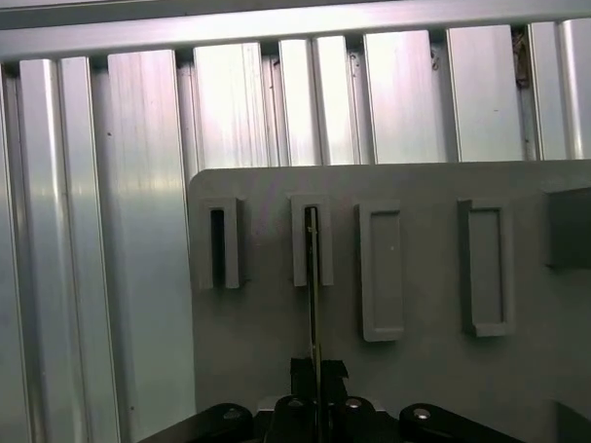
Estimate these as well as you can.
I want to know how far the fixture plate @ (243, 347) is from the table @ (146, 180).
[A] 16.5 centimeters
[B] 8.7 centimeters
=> [B]
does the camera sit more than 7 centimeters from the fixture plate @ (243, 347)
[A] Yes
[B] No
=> [A]
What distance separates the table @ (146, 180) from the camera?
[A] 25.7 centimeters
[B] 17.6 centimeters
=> [B]
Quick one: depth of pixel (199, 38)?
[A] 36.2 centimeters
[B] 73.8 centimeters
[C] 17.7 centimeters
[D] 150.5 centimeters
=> [C]
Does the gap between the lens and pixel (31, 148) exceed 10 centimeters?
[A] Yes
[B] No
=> [A]
